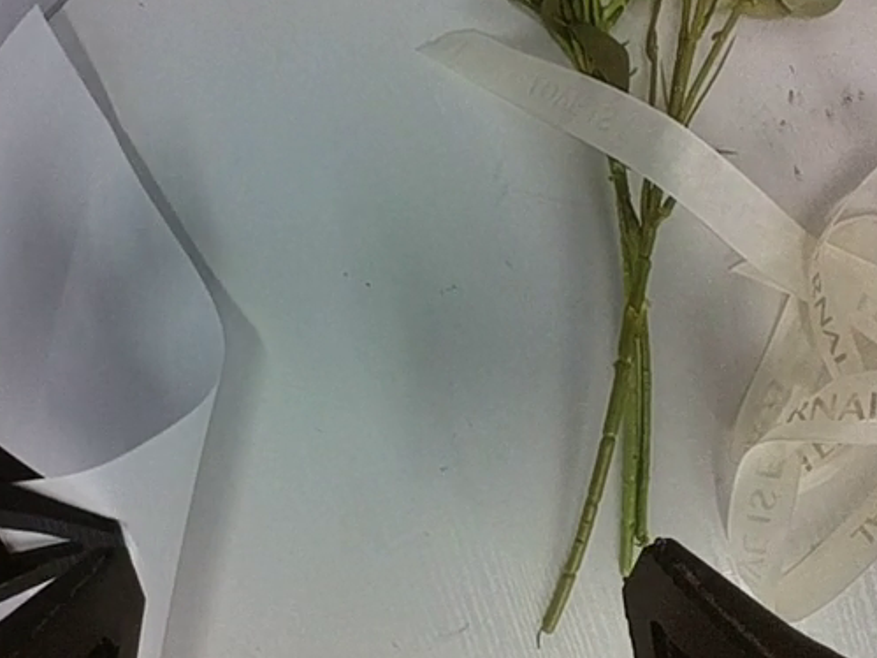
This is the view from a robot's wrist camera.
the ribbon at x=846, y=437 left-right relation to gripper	right
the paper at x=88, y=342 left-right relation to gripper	left
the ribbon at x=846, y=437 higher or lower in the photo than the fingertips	higher
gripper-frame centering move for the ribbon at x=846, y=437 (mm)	141 to the right, 20 down
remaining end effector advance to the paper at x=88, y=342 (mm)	254
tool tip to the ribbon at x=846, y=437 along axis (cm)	5
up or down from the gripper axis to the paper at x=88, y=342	down
